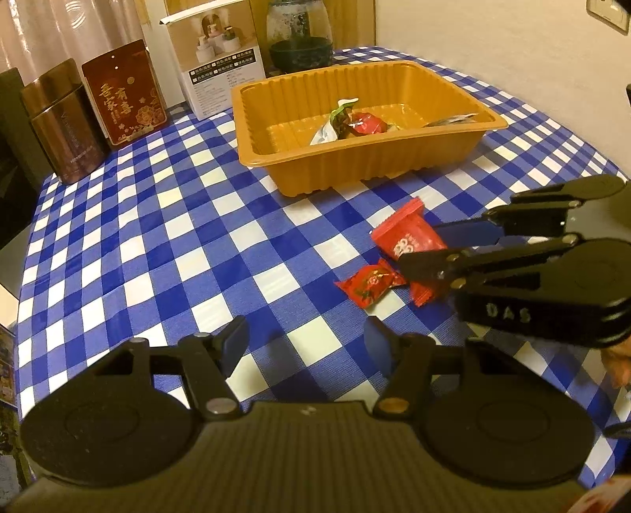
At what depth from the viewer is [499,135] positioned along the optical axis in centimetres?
33.5

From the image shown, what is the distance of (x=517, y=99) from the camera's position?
0.41 meters

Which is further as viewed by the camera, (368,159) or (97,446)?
(368,159)

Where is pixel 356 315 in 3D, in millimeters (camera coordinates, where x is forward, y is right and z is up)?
(201, 34, -46)

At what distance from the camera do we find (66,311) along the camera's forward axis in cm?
21.3

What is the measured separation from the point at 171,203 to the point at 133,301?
12.3cm

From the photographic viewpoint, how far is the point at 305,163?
240mm

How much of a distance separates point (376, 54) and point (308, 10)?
0.25 metres

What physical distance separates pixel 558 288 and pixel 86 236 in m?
0.41

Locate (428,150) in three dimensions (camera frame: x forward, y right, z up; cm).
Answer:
(26.4, 12.0, 9.8)

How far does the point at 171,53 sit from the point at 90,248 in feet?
1.03

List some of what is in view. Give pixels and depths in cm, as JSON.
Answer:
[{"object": "small red candy", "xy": [369, 284], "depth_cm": 19.7}, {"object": "orange tray", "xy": [355, 165], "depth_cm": 26.2}]

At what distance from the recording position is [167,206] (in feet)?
0.96

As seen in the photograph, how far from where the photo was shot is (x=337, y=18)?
54.7 cm

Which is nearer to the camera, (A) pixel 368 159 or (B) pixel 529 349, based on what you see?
(B) pixel 529 349

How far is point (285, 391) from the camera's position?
0.17 m

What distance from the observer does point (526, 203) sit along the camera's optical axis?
5.51 inches

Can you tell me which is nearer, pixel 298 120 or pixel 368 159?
pixel 368 159
